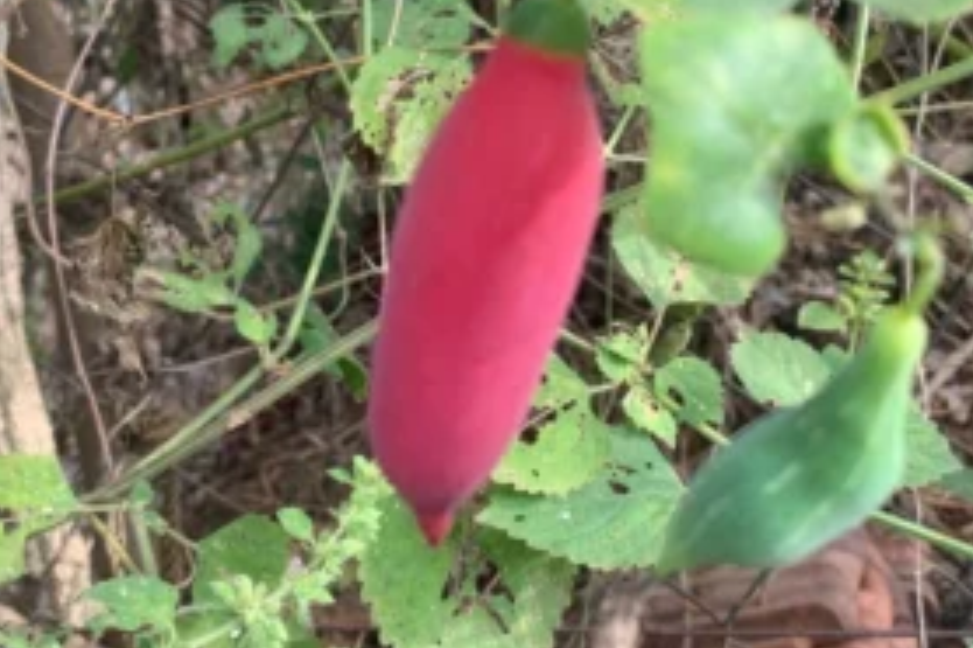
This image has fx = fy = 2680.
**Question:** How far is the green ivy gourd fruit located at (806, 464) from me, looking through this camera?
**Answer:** 29.4 cm, roughly.

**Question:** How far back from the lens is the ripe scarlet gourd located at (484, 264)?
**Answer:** I'd say 29.6 cm.

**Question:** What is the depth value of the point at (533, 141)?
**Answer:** About 29.6 cm.

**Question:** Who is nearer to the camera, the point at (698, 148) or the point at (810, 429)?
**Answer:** The point at (698, 148) is closer.

